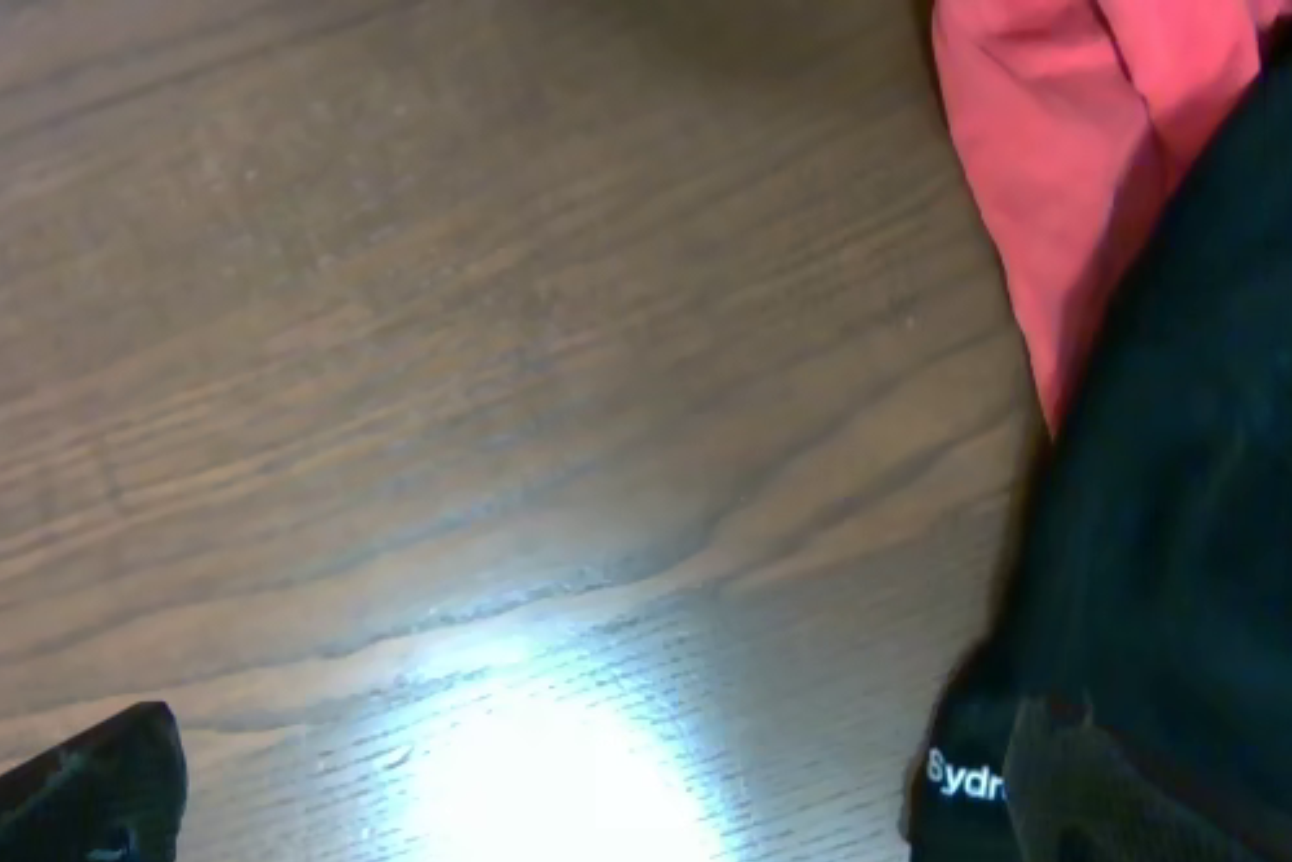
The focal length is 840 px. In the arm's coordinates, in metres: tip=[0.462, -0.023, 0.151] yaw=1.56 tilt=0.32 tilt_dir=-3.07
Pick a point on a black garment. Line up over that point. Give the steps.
Black garment: at (1218, 493)
Where the gripper would land: (603, 522)
Gap right in the picture: about 0.168 m
Gap up in the picture: about 0.014 m
Picture right, in the arm's axes = (cos(yaw), sin(yaw)) = (cos(1.56), sin(1.56)) = (0.011, 1.000)
Picture up, in the arm's axes = (-sin(yaw), cos(yaw)) = (-1.000, 0.011)
Move = gap right * picture right + gap up * picture up = 0.168 * (0.011, 1.000) + 0.014 * (-1.000, 0.011) = (-0.012, 0.168) m
New position = tip + move = (0.462, -0.023) + (-0.012, 0.168) = (0.450, 0.145) m
Distance to move = sqrt((-0.012)^2 + 0.168^2) = 0.168 m
Lined up before moving (within 0.02 m)? 0.168 >= 0.02, so no
